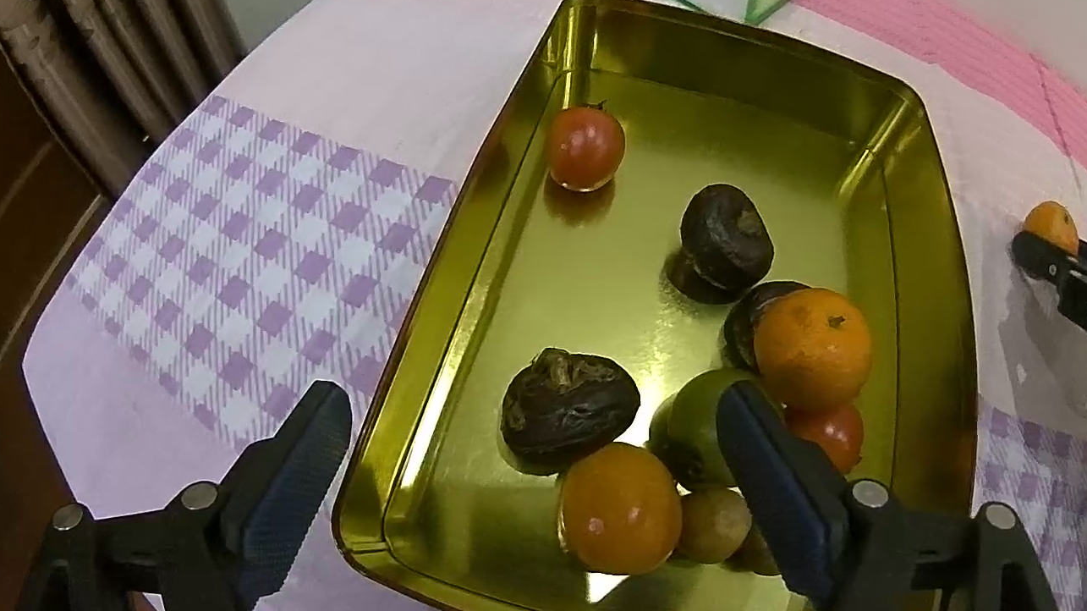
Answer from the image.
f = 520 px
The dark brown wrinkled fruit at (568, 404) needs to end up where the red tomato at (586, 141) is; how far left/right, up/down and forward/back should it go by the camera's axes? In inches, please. Right by 0.4 inches, then up by 3.2 inches, then forward by 2.3 inches
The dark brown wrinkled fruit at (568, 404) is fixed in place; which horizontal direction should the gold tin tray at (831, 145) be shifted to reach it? Left
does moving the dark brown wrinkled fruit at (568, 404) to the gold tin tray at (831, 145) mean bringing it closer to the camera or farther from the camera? Farther
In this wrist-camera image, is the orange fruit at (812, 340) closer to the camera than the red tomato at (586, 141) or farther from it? Closer
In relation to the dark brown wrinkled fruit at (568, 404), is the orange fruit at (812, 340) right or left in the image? Right
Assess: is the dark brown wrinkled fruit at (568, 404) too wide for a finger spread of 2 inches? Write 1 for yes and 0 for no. 0
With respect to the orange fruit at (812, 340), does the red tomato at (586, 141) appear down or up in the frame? Up
